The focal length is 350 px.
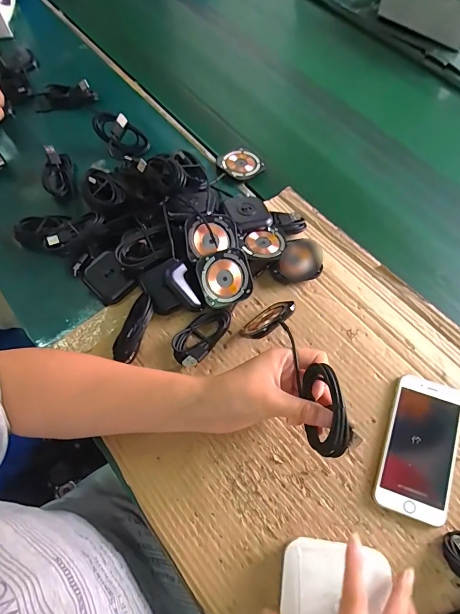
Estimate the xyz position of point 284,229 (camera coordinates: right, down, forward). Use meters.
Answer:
(0.070, -0.093, 0.467)

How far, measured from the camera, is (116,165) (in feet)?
1.768

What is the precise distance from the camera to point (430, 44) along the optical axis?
66.3 cm

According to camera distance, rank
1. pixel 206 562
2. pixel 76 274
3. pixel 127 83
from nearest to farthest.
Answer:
1. pixel 206 562
2. pixel 76 274
3. pixel 127 83

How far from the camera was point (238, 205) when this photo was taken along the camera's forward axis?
45.6cm

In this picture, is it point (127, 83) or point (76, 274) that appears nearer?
point (76, 274)

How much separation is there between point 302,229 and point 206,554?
0.384 meters

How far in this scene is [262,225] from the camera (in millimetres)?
452

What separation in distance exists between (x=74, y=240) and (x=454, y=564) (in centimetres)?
51.6

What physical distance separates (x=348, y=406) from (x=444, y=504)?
4.75 inches

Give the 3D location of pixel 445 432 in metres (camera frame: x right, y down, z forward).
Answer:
(0.214, 0.126, 0.333)

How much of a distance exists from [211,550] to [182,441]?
4.13 inches

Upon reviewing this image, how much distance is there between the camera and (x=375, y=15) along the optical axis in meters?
0.718

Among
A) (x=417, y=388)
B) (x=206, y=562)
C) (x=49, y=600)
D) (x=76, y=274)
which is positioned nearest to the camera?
(x=49, y=600)

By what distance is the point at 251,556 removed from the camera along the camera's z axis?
0.297m

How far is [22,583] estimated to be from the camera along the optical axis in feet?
0.691

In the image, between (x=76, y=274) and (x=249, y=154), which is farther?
(x=249, y=154)

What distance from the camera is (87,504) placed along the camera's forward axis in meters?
0.434

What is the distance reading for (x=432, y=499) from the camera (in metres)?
0.303

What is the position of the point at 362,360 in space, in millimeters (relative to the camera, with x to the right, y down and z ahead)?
(147, 61, 383)

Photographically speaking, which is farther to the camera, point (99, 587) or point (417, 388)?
point (417, 388)

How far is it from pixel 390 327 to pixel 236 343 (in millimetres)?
179

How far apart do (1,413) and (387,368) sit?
15.10 inches
